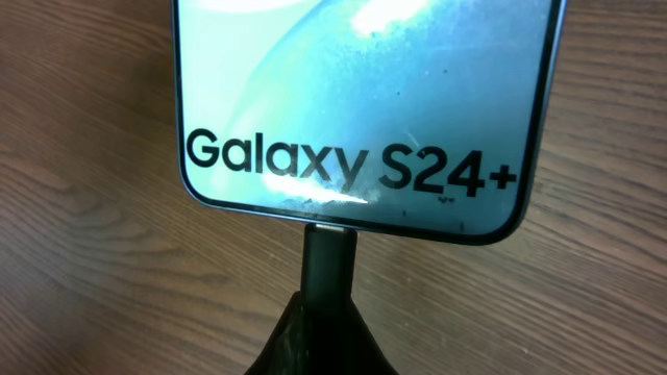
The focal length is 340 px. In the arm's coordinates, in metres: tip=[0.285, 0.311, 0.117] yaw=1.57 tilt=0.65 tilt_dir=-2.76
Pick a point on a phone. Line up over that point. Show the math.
Phone: pixel (362, 103)
Spot straight below the gripper: (385, 272)
Offset right in the image ≈ 0.016 m, after correcting for the viewing angle (in raw pixels, the point is left of the landing spot)
Offset up in the image ≈ 0.046 m
Image right, in the arm's axes = (cos(yaw), sin(yaw)) = (cos(1.57), sin(1.57)) = (0.001, 1.000)
Image up, in the arm's axes = (-sin(yaw), cos(yaw)) = (-1.000, 0.001)
Move = offset right × image right + offset up × image up = 0.016 × (0.001, 1.000) + 0.046 × (-1.000, 0.001) = (-0.046, 0.016) m
Goal = tip + move = (0.285, 0.311) + (-0.046, 0.016) = (0.239, 0.327) m
Length of the move = √((-0.046)² + 0.016²) = 0.049 m
Lined up before the move (within 0.02 m)? 0.049 ≥ 0.02, so no
